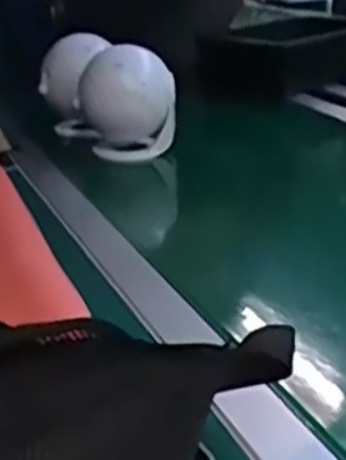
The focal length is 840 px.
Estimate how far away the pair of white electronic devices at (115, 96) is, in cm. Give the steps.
Edges: (38, 92), (176, 92)
True size ≈ 18.2 cm
Apparent size = 176 - 38 = 138 px
Distance = focal length × true size / apparent size = 840 × 18.2 / 138 = 110.8 cm
